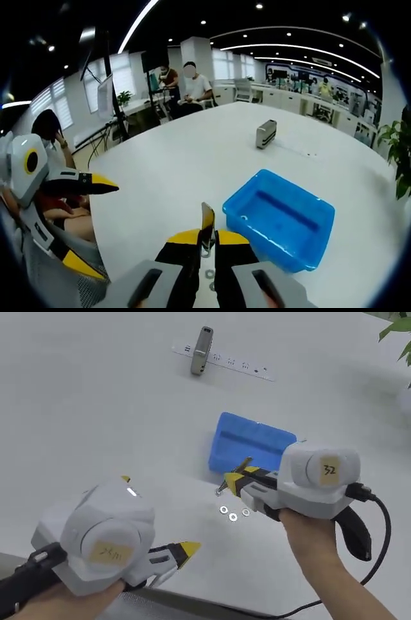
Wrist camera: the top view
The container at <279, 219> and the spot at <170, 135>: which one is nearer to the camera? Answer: the container at <279, 219>
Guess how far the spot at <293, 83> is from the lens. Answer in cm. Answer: 333.0 cm
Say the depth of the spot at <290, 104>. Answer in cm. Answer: 183.4 cm
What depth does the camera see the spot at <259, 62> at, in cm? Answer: 445.0 cm
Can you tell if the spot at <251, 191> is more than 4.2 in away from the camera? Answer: yes
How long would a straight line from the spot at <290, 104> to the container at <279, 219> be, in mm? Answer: 2341 mm
